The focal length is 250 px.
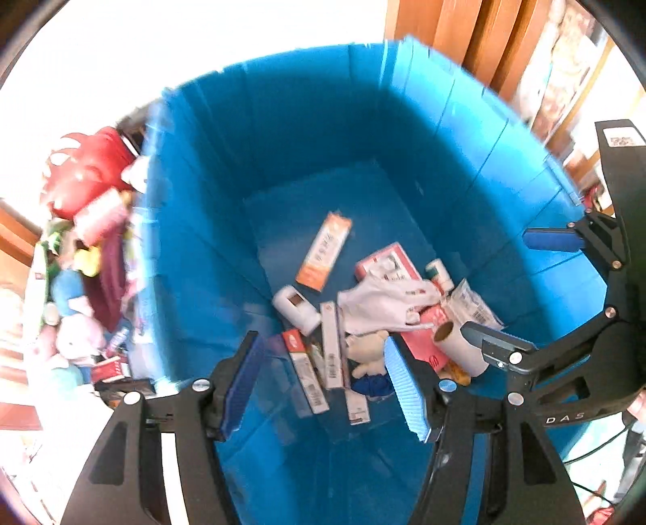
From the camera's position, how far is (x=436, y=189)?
346mm

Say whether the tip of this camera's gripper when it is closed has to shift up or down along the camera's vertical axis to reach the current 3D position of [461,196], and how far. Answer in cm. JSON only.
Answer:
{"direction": "up", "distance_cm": 14.0}

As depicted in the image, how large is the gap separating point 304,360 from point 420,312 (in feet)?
0.636

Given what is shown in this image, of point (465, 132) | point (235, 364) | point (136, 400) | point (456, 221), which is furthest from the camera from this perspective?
point (456, 221)

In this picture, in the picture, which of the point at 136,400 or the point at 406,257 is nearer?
the point at 136,400

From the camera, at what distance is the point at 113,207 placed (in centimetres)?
33.0

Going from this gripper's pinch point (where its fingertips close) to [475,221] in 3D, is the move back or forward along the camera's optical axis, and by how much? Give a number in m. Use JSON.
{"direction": "forward", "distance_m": 0.161}

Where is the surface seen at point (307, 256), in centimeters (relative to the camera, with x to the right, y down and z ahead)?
(-2.4, -2.7, 43.6)

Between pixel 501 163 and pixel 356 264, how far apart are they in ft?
0.946

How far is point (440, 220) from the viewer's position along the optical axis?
1.222ft

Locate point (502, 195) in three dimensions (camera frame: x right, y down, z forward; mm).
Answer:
(213, -89, 225)

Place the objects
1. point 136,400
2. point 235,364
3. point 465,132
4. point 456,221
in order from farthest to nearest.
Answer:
point 456,221 → point 465,132 → point 235,364 → point 136,400

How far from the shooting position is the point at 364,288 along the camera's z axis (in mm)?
375

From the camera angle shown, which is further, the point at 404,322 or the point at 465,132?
the point at 404,322

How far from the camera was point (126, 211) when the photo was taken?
1.136 ft

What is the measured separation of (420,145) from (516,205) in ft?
0.608

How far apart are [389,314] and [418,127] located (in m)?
0.293

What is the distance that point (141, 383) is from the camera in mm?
340

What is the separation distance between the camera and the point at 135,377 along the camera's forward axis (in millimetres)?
341

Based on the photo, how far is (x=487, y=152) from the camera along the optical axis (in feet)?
0.706

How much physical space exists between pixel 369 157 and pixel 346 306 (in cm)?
32.3

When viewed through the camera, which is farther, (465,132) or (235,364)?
(465,132)

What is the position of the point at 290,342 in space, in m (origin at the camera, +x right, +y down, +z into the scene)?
(-0.046, 0.105, 0.355)

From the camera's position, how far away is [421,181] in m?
0.376

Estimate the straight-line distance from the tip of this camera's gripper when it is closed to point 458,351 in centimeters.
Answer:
28.8

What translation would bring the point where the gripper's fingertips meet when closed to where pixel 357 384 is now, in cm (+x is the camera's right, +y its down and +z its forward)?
(5.4, 13.4, 21.0)

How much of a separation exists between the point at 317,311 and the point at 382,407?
7.67 inches
